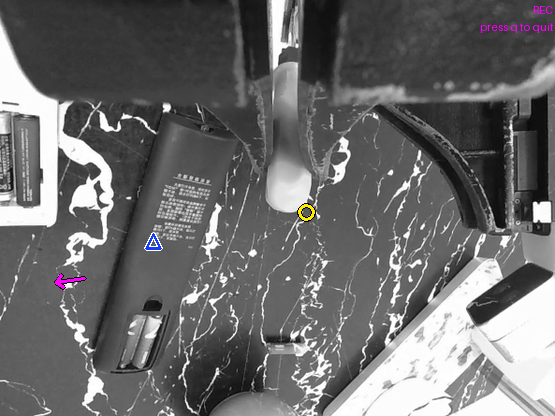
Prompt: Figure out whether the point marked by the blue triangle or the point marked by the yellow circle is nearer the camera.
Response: point marked by the blue triangle

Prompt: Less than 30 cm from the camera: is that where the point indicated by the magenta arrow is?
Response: Yep

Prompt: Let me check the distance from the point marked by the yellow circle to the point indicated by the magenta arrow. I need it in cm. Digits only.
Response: 17.7

